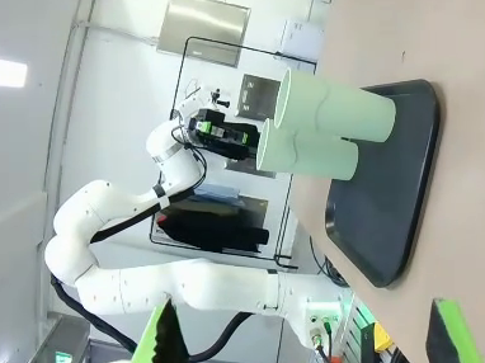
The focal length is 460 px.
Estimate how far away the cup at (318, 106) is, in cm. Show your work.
True size ≈ 16.8 cm
Edge pixels: (277, 97), (392, 123)
Size in pixels = √((392 - 277)² + (123 - 97)²) = 118 px
Distance = focal length · true size / size in pixels = 460 · 16.8 / 118 = 65.5 cm
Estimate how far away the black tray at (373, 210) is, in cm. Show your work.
True size ≈ 26.3 cm
Edge pixels: (358, 268), (405, 82)
Size in pixels = √((405 - 358)² + (268 - 82)²) = 192 px
Distance = focal length · true size / size in pixels = 460 · 26.3 / 192 = 63.0 cm
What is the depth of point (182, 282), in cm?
100.3
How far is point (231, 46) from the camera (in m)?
4.252
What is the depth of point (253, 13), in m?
4.256
